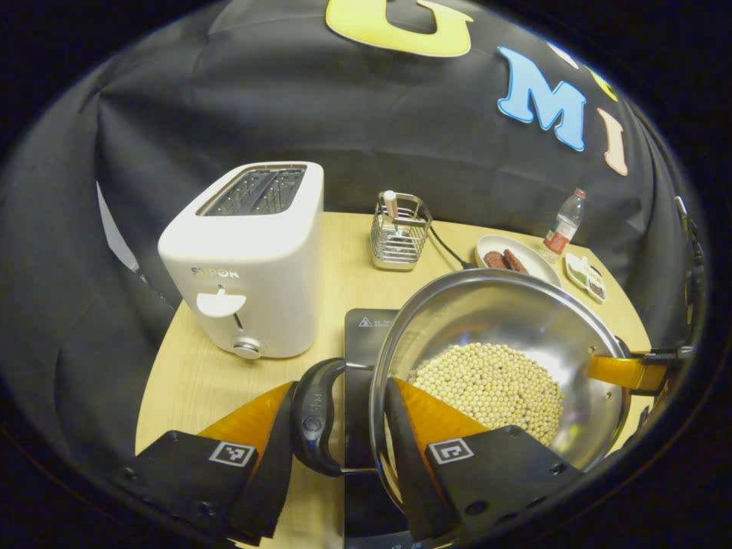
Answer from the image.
Q1. What's the depth of the steel pot seen at (521, 319) in this frame? Report lengths in m.
A1. 0.240 m

Q2. What's the depth of the white toaster seen at (250, 258) in this frame? Report lengths in m.
A2. 0.153 m

Q3. What's the depth of the spot at (355, 223) in this frame? Report lengths in m.
A3. 0.514 m

Q4. What's the depth of the black induction cooktop seen at (362, 335) in this frame? Report lengths in m.
A4. 0.249 m

Q5. What's the depth of the spot at (394, 399) in this frame? Report lengths in m.
A5. 0.114 m

Q6. What's the depth of the spot at (461, 345) in this frame? Report lengths in m.
A6. 0.238 m

Q7. Based on this photo, what's the distance between the white toaster seen at (250, 258) and the black induction cooktop seen at (362, 335)? Report lengths in m.
A7. 0.149 m

